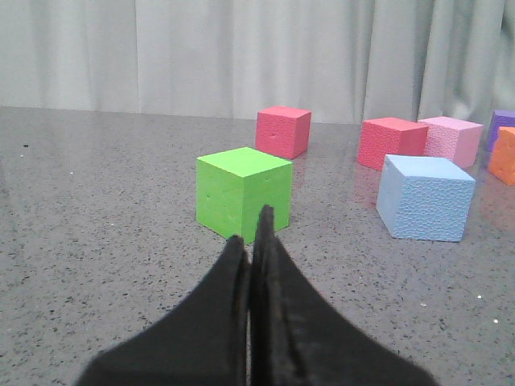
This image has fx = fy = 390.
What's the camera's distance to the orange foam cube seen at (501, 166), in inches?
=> approximately 20 inches
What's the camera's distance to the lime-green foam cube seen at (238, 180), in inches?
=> approximately 12 inches
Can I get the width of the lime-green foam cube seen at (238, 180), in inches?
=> approximately 3 inches
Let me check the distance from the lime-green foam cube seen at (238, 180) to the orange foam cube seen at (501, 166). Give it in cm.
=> approximately 39 centimeters
